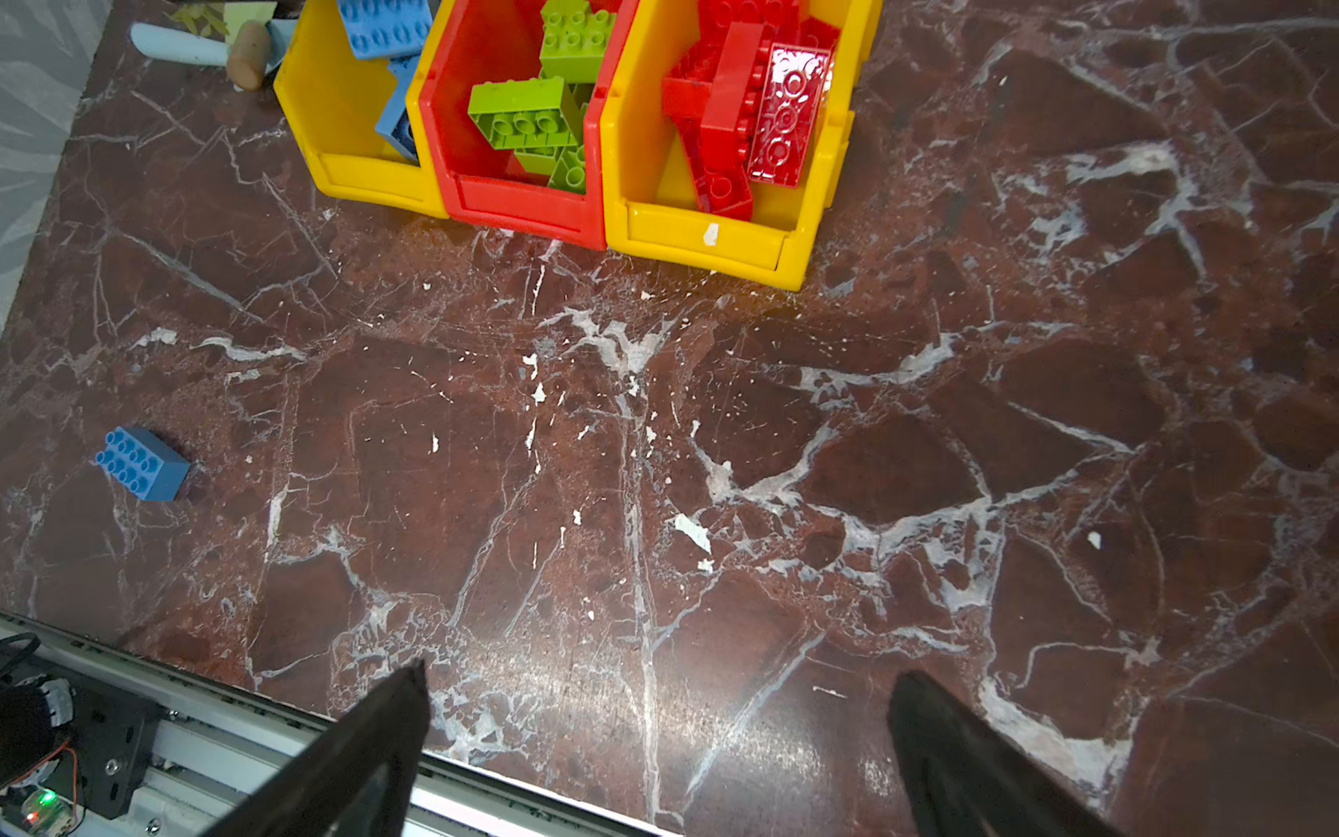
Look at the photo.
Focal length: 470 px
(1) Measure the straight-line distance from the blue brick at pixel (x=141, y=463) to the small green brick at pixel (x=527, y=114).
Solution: 15 inches
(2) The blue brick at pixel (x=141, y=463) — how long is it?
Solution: 3 inches
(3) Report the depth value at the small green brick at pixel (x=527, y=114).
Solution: 12 inches
